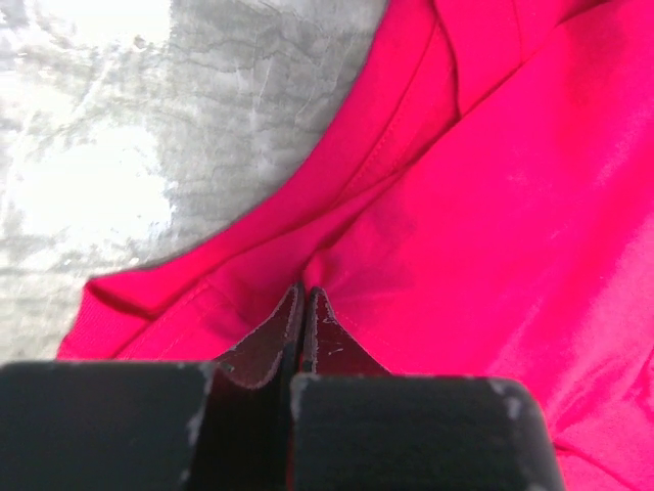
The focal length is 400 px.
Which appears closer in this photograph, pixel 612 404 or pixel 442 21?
pixel 442 21

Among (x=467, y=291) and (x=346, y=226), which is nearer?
(x=346, y=226)

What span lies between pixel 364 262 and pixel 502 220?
0.188 ft

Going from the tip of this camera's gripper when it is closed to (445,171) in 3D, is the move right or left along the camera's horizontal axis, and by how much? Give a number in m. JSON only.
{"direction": "right", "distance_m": 0.049}

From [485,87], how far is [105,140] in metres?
0.125

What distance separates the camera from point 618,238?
0.176 meters

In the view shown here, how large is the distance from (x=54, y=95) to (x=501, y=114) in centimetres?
14.1

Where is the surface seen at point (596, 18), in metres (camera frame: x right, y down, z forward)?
(0.090, -0.076, 0.131)

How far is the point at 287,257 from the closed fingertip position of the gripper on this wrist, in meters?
0.017

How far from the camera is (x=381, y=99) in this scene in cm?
13.2

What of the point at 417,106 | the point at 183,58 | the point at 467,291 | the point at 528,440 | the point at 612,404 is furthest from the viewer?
the point at 612,404

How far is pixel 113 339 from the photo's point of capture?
0.145 m

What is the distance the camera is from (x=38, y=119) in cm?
11.3

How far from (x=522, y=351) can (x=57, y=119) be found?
211mm

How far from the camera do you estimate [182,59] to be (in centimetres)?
11.5

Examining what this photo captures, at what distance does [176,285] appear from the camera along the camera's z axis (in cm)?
14.4

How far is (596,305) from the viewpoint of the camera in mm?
187

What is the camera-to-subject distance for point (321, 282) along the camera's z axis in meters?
0.150

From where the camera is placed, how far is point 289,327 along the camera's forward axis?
3.97 inches

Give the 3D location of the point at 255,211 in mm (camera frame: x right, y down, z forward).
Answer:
(-24, -13, 139)

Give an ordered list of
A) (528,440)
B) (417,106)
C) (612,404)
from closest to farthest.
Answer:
(528,440), (417,106), (612,404)

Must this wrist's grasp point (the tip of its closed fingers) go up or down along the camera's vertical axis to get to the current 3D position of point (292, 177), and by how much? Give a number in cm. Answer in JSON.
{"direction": "up", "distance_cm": 4.2}

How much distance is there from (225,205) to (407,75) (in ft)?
0.244

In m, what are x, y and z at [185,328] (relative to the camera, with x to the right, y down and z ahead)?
(-0.052, 0.030, 0.147)

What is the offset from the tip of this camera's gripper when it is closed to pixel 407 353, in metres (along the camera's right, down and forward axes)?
(0.043, 0.030, 0.032)

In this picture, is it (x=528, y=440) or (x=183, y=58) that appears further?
(x=183, y=58)
